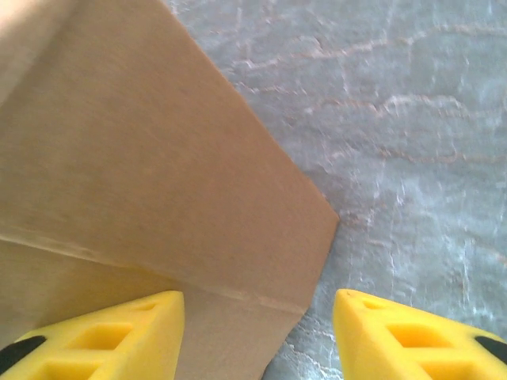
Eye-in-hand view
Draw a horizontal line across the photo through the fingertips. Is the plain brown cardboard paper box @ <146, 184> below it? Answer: No.
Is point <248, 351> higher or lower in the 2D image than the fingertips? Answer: Lower.
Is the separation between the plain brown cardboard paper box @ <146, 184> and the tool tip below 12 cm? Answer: Yes.
